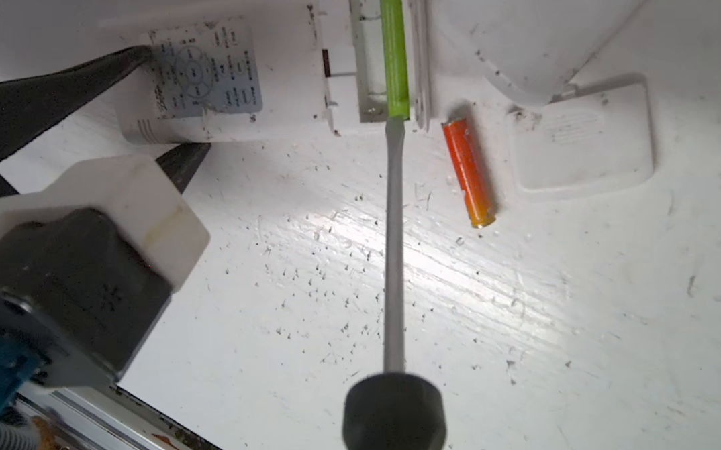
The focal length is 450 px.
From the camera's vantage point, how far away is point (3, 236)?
0.357 feet

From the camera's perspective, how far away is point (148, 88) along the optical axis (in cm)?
21.5

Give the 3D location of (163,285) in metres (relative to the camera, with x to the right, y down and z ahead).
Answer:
(-0.049, 0.014, 0.117)

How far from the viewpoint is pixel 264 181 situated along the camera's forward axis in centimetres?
22.7

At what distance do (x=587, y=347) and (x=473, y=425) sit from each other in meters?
0.071

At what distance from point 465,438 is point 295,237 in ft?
0.430

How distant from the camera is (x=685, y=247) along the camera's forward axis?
161 millimetres

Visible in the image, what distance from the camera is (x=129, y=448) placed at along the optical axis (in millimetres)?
356

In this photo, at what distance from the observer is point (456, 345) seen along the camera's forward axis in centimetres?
21.4

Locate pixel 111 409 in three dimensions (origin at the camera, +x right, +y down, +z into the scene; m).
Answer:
(-0.185, 0.130, 0.354)

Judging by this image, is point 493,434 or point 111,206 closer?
point 111,206

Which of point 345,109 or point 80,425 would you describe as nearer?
point 345,109

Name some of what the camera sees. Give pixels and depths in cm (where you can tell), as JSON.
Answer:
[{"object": "white battery cover", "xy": [581, 141], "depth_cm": 15.9}, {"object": "black-handled screwdriver", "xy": [393, 251]}]

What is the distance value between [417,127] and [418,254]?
0.179ft

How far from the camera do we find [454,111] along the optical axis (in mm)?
179

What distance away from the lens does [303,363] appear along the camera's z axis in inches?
10.15
